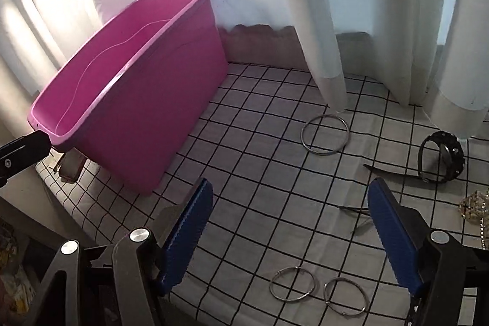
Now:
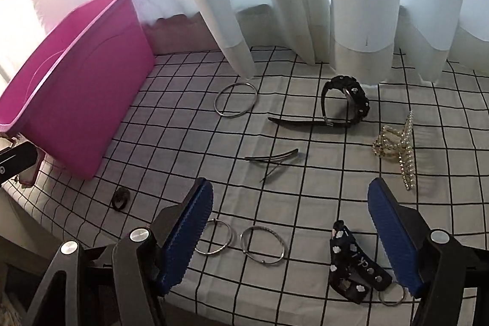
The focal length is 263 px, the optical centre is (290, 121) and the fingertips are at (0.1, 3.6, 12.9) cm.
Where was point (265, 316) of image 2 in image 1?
out of view
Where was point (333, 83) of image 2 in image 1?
[434, 137]
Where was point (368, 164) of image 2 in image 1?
[453, 224]
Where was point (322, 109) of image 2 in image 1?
[419, 161]
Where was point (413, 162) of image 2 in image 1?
out of view
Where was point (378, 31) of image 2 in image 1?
[482, 88]
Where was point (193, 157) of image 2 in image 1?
[276, 194]
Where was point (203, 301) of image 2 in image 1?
out of view
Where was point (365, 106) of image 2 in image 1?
[461, 167]
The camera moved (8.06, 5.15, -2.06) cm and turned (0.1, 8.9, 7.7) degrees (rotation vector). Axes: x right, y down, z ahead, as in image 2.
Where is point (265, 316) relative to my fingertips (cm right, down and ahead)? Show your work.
Same point in image 1: out of view, so can't triangulate
Depth ≈ 22.0 cm
Right of the camera ≈ -2.7 cm
Down from the camera ≈ 20.6 cm
From the fingertips = (right, down, depth) − fingertips = (-2.7, 20.6, 22.0) − (0.1, 3.6, 12.9) = (-2.8, 17.0, 9.1) cm
Between the fingers? no
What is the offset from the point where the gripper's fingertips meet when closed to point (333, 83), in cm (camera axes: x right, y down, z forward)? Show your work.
Same point in image 1: (434, 137)
Lens distortion: too large to triangulate
Depth ≈ 35.1 cm
Right of the camera = (x − centre x) × depth ÷ focal length = (333 − 290) × 35.1 ÷ 263 = 5.7 cm
Down from the camera = (y − centre y) × depth ÷ focal length = (83 − 121) × 35.1 ÷ 263 = -5.1 cm
From the fingertips = (right, down, depth) − fingertips = (5.7, -5.1, 35.1) − (0.1, 3.6, 12.9) = (5.6, -8.7, 22.2) cm
Between the fingers? no
